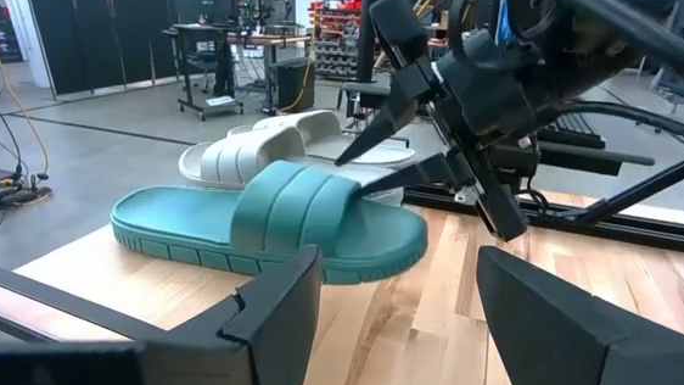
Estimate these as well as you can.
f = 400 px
If only the gripper can be moved, which way, left or right, should it go in the camera image to line up with the light grey slide at (219, 165)?
=> left
To get the light grey slide at (219, 165) more centred, should the arm rotate the camera a bit left?
=> yes
